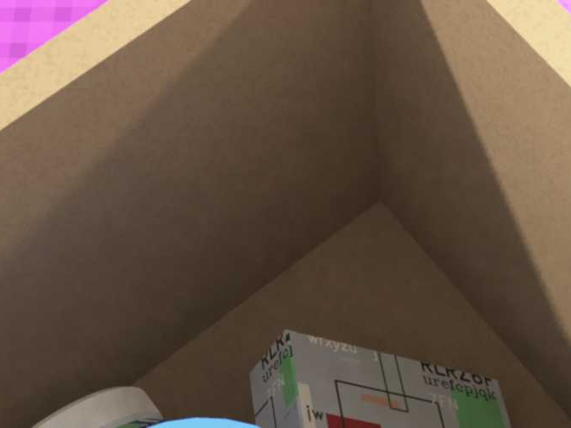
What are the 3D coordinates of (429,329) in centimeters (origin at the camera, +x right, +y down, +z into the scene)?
(5.8, 4.6, 49.5)

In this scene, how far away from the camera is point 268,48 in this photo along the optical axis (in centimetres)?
35.3

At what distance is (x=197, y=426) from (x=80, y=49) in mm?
96

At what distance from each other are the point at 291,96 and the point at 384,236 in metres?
0.14

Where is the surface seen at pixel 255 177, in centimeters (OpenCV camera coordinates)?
(-1.0, -1.2, 41.7)

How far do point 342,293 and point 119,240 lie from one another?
140mm

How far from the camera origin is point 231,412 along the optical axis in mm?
490

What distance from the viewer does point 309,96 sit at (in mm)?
395

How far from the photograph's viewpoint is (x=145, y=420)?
1.406 feet

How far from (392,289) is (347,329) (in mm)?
25

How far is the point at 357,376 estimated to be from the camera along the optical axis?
0.43 metres

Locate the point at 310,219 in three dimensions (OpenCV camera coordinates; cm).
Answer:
(1.0, 0.2, 48.2)

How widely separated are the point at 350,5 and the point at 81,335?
150 millimetres

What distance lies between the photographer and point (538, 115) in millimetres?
318

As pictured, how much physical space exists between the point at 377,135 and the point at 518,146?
0.393ft

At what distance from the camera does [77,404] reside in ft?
1.37

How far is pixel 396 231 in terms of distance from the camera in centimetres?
51.2

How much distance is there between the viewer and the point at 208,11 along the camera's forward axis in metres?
0.32
